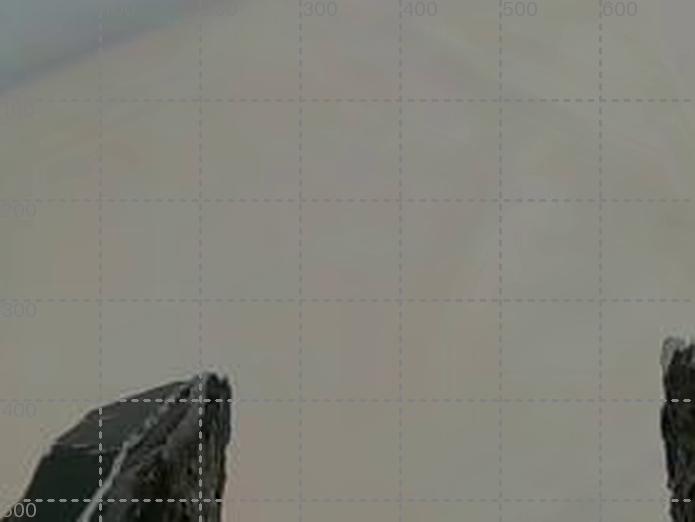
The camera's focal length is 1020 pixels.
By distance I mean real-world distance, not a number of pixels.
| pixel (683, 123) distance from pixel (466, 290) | 0.131 m |
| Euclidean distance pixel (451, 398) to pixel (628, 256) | 0.092 m |
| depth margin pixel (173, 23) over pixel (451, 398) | 0.422 m |
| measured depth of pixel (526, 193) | 0.434 m |
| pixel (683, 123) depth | 0.440 m |
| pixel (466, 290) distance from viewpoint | 0.392 m |
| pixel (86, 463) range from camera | 0.077 m |
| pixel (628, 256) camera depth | 0.381 m |
